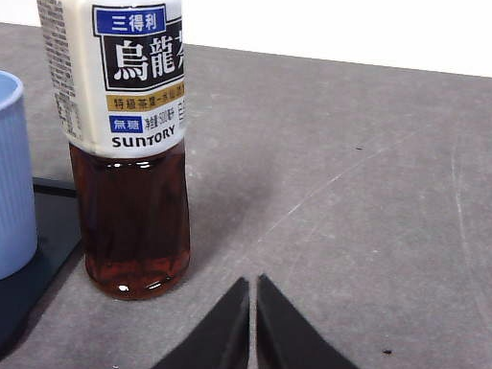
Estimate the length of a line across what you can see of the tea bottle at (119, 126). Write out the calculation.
Actual span ≈ 5.7 cm
Endpoints: (64, 131), (185, 122)
Apparent span = √((185 − 64)² + (131 − 122)²) = 121 px
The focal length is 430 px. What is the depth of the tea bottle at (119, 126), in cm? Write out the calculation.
Distance from the camera = focal length × actual span / apparent span = 430 × 5.7 / 121 = 20.3 cm
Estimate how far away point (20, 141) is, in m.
0.231
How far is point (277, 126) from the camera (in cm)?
46.9
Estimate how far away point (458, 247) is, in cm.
32.3
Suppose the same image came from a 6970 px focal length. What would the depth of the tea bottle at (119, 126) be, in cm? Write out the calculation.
Distance from the camera = focal length × actual span / apparent span = 6970 × 5.7 / 121 = 328.3 cm
